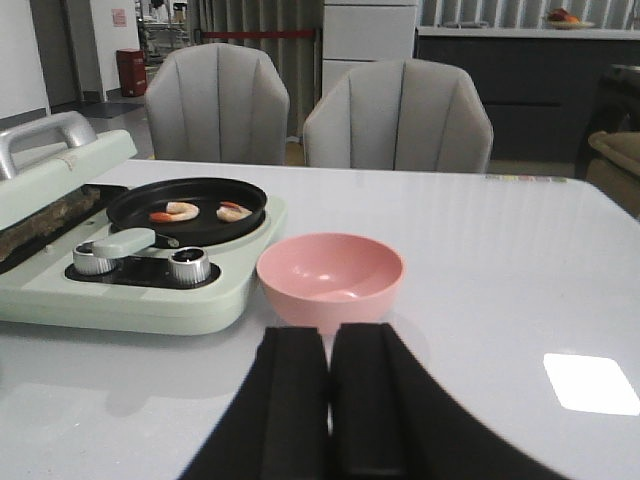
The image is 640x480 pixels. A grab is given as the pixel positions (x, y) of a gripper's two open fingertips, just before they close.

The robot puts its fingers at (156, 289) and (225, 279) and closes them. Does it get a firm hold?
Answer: No

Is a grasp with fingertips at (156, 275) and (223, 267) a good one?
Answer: Yes

